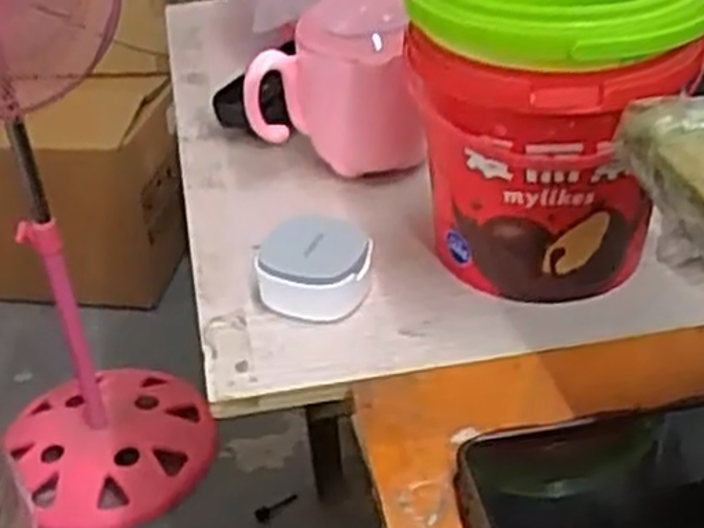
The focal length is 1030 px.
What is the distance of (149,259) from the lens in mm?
1654

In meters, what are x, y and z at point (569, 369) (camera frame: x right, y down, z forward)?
(0.098, 0.047, 0.468)

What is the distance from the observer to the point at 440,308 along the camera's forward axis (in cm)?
51.3

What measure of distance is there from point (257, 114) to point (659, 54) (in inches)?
10.06

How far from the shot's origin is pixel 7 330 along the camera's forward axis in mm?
1605

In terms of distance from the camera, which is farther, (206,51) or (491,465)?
(206,51)

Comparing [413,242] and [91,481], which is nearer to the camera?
[413,242]

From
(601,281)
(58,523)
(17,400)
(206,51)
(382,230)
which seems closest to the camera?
(601,281)

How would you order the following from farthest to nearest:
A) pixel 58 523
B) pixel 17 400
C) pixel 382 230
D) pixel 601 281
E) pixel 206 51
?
pixel 17 400 → pixel 58 523 → pixel 206 51 → pixel 382 230 → pixel 601 281

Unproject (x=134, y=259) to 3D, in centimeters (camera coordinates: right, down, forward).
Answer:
(-35.0, -0.8, 165.0)

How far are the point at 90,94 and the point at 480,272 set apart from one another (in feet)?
4.004

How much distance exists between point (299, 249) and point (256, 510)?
91.9 cm

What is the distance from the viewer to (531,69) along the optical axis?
0.430m

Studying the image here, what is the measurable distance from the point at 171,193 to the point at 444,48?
1.183 m

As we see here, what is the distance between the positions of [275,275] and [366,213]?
0.100m

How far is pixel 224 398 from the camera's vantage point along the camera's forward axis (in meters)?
0.471

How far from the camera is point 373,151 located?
60.4cm

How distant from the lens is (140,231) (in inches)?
63.95

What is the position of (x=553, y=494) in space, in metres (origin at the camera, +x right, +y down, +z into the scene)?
(0.109, 0.125, 0.566)

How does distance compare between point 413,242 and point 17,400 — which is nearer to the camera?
point 413,242

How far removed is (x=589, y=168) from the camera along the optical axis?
18.05 inches

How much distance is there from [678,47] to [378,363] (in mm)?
190

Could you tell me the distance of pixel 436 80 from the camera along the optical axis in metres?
0.457
